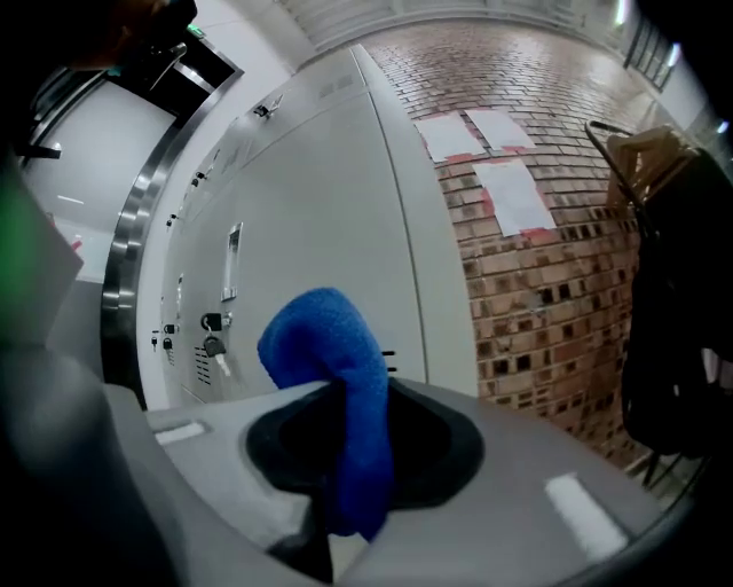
If you measured from the camera, would the spot at pixel x=219, y=281 or the spot at pixel x=309, y=232 be closer? Format: JSON
=> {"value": "spot at pixel x=309, y=232"}
What distance separates the spot at pixel x=376, y=212 from the camera in mm? Format: JSON
=> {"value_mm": 135}
the key seen at x=214, y=322 or the spot at pixel x=323, y=261 nearer to camera
Format: JSON
=> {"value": "spot at pixel x=323, y=261"}
Roughly how far is the spot at pixel x=219, y=281 from the spot at pixel x=376, y=212 in the actual scene in mm? Format: JSON
=> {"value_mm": 247}
Is the spot at pixel x=505, y=244 nearer to the camera than the spot at pixel x=315, y=189, or the other way round? Format: JSON
=> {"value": "spot at pixel x=315, y=189"}
